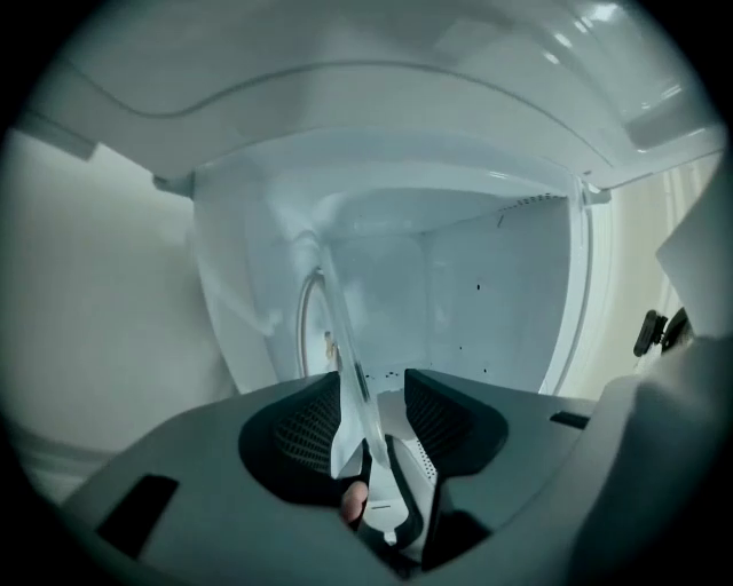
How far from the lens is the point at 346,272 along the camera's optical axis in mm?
303

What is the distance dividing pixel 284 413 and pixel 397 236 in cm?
29.2

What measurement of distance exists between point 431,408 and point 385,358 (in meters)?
0.27

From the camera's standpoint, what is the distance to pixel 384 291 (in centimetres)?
31.2

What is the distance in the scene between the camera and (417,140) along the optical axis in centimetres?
6.1

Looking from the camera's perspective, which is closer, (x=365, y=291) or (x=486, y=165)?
(x=486, y=165)

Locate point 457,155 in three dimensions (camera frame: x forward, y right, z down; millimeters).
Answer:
(69, 46, -70)

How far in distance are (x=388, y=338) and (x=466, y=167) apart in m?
0.30

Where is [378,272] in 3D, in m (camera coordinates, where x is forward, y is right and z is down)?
(0.306, 0.018, -0.032)

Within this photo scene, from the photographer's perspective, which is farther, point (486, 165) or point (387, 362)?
point (387, 362)

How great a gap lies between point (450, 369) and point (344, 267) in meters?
0.25

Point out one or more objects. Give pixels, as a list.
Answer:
- clear glass turntable plate (345, 343)

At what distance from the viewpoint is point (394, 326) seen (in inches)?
12.71

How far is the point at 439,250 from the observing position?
0.26 m

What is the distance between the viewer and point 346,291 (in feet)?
1.01

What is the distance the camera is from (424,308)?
0.32 metres

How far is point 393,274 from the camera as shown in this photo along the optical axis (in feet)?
1.01

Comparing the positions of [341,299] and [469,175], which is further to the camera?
[341,299]
